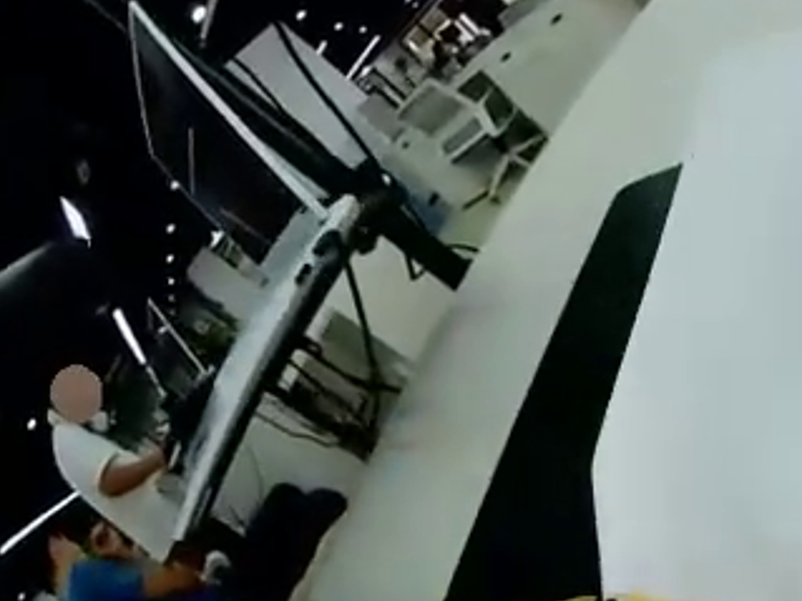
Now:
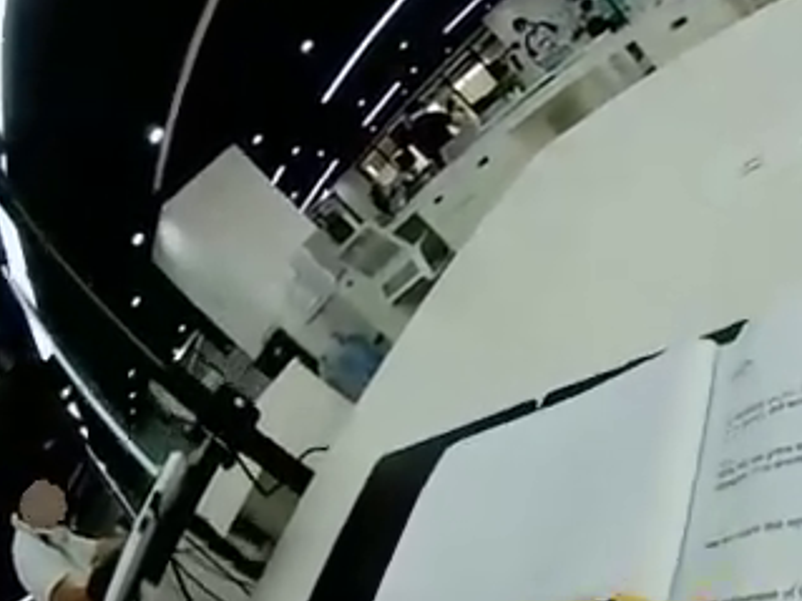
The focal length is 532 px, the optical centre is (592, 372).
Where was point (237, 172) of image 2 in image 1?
[284, 43]
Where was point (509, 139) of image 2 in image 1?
out of view
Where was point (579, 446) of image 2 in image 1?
out of view
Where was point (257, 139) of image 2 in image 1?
[301, 15]
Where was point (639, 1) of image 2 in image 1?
out of view
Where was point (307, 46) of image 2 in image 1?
out of view
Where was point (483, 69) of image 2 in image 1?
out of view
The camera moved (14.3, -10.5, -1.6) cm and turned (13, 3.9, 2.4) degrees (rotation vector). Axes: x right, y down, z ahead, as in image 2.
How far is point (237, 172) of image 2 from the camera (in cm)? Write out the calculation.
Match in image 1: (284, 43)
Lens distortion: too large to triangulate
Depth ≈ 369.7 cm
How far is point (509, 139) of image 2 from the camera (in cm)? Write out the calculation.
Match in image 1: out of view, so can't triangulate
Depth ≈ 233.8 cm
